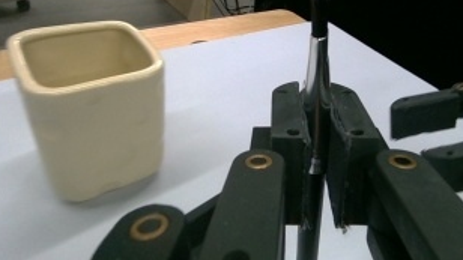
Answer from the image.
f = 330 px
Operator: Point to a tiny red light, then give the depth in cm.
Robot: I'd need a view that shows the tiny red light, and this one doesn't.
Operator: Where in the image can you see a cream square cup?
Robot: <89, 108>
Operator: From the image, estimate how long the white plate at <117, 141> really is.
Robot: I don't see a white plate.
